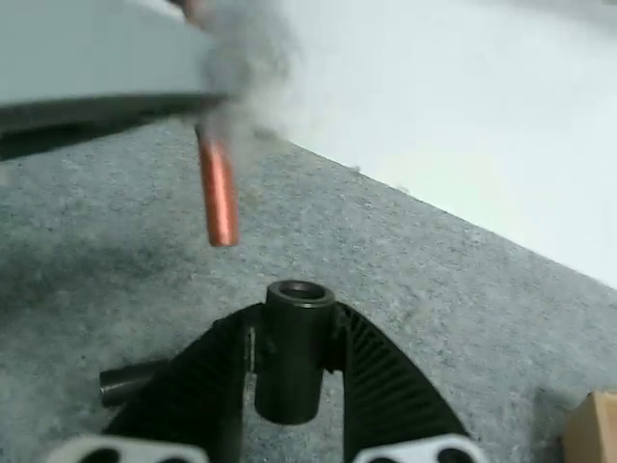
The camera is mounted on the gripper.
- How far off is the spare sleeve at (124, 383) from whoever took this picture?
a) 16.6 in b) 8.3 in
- b
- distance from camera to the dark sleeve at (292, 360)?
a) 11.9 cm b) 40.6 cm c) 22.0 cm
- a
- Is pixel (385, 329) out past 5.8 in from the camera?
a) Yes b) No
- a
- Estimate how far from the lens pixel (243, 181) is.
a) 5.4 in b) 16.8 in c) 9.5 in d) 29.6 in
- b
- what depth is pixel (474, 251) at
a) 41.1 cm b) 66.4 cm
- a
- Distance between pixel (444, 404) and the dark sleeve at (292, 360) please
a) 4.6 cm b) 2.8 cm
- a
